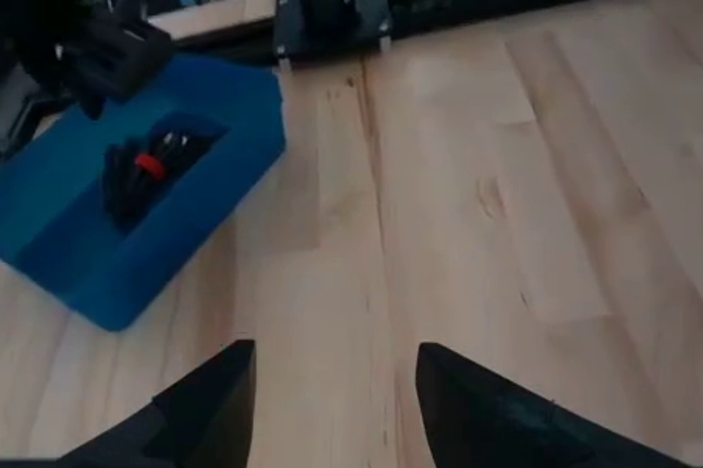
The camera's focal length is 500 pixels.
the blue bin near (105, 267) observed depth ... 34.4 centimeters
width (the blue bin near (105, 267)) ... 26.3 centimeters
